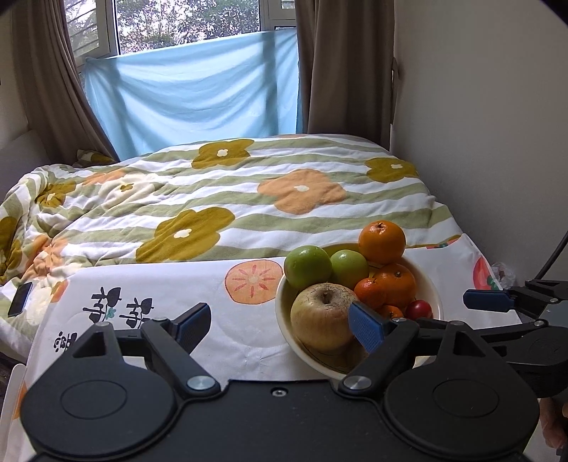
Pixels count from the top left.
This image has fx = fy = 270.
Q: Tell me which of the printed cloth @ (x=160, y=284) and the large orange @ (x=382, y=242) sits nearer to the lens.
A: The large orange sits closer.
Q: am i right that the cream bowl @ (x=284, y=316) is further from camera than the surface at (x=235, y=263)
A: No
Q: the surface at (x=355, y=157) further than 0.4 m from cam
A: Yes
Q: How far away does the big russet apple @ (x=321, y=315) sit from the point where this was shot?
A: Roughly 0.237 m from the viewpoint.
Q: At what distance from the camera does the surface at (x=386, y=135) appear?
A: I'd say 1.293 m.
